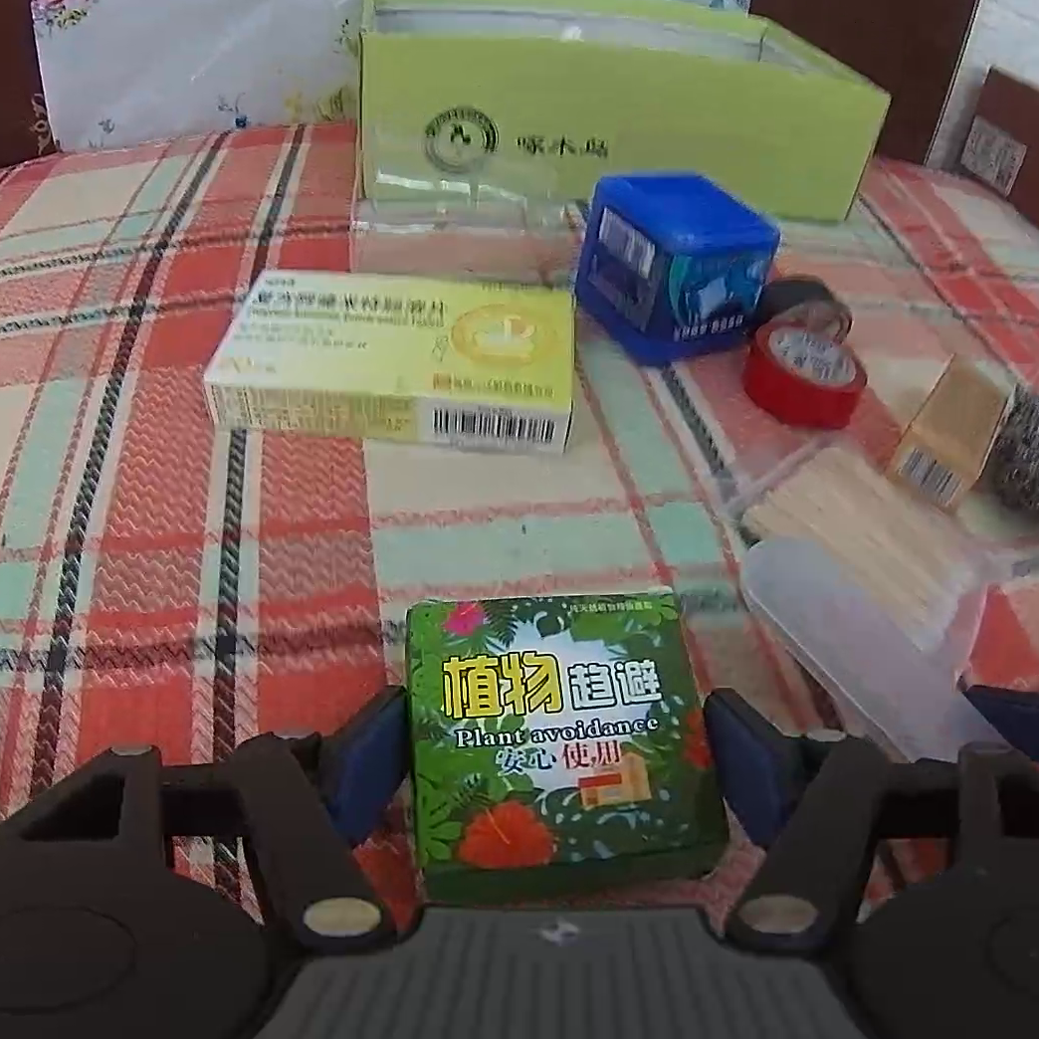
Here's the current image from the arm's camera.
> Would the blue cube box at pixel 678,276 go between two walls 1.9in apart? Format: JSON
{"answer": false}
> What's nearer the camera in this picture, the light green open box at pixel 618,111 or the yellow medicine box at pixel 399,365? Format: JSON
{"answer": "yellow medicine box"}
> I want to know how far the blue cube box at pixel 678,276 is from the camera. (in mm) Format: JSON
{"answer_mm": 240}
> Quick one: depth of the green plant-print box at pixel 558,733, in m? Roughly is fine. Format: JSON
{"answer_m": 0.13}
